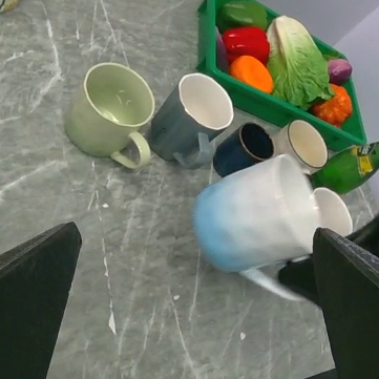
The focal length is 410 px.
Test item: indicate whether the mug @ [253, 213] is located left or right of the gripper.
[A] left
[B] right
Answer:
[B]
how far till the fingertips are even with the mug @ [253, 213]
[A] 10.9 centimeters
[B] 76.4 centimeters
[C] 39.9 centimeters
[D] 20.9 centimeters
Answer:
[A]
